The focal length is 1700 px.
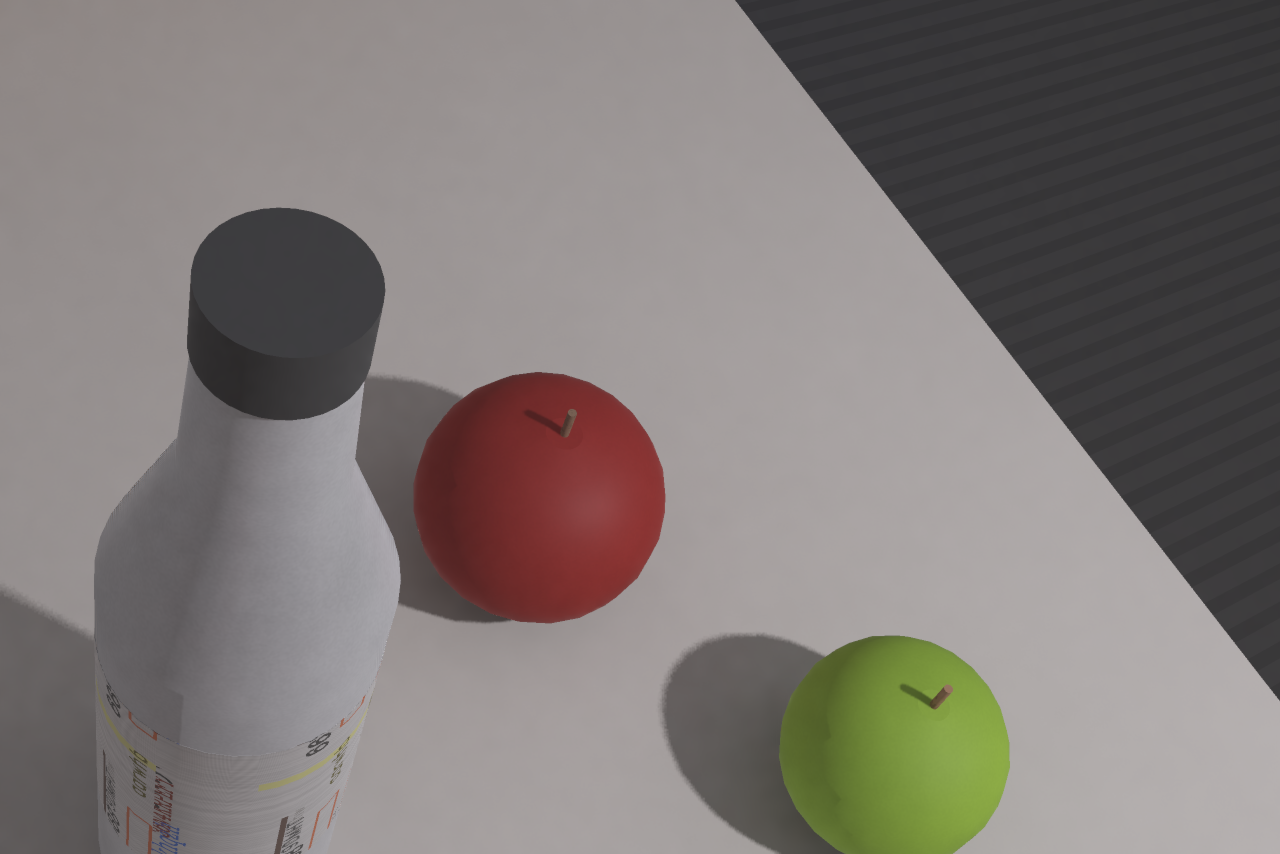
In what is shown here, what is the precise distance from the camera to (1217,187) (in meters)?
1.977

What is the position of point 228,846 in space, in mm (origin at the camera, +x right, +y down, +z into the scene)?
(-93, 95, 382)

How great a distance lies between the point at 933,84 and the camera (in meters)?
1.953

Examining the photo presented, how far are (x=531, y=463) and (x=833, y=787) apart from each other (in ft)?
0.390

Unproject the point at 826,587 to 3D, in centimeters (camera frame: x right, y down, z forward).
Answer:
(5.9, 5.1, 54.1)

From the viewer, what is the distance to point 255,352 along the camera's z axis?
25.7 cm

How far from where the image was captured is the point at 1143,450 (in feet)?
5.625

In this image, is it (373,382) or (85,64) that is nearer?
(373,382)

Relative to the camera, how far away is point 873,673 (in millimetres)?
461

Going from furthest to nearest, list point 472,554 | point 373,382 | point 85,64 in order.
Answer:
point 85,64 → point 373,382 → point 472,554

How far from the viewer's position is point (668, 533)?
0.537 metres

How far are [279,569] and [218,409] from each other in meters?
0.042

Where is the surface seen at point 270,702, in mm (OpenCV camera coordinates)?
(-71, 53, 324)

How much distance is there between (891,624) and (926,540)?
37 millimetres

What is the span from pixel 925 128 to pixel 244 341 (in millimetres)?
1723

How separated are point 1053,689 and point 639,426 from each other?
165mm

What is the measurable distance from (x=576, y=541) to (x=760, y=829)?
0.338 feet

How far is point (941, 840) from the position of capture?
17.96 inches

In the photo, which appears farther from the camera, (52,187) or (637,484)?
(52,187)

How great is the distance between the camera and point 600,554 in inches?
18.29

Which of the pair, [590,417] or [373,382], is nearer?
[590,417]

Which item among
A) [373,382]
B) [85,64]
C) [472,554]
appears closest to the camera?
[472,554]

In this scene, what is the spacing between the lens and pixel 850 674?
46.4cm
